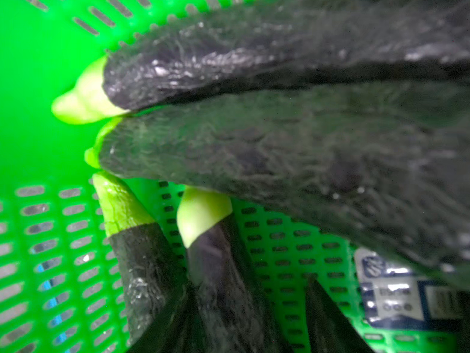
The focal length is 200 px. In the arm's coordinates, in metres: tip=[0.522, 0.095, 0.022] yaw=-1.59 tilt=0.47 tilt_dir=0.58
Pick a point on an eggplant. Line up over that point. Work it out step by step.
Eggplant: at (311, 38)
Spot straight below the gripper: (257, 282)
Gap right in the image: about 0.023 m
Gap up in the image: about 0.086 m
Image right, in the arm's axes = (cos(yaw), sin(yaw)) = (cos(-1.59), sin(-1.59)) = (-0.019, -1.000)
Image up, in the arm's axes = (-sin(yaw), cos(yaw)) = (1.000, -0.019)
Move = gap right * image right + gap up * image up = 0.023 * (-0.019, -1.000) + 0.086 * (1.000, -0.019) = (0.086, -0.025) m
Target = tip + move = (0.522, 0.095) + (0.086, -0.025) = (0.608, 0.070) m
Distance to move = sqrt(0.086^2 + (-0.025)^2) = 0.090 m
Lined up before the move (within 0.02 m)? 0.090 >= 0.02, so no
